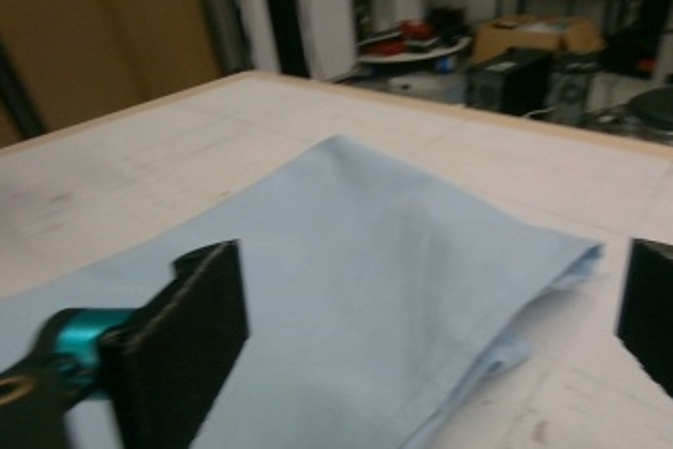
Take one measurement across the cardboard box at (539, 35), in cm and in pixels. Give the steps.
Actual size ≈ 68.6 cm
Edge pixels: (476, 41), (596, 30)
Size in the image = sqrt((596 - 476)^2 + (41 - 30)^2) = 121 px
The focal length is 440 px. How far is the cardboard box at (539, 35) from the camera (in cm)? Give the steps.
Depth = focal length * actual size / size in the image = 440 * 68.6 / 121 = 249.5 cm
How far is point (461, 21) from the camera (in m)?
3.17
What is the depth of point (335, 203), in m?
0.31
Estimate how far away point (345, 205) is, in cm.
30.4
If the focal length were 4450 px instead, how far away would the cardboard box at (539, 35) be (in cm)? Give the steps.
Depth = focal length * actual size / size in the image = 4450 * 68.6 / 121 = 2522.9 cm
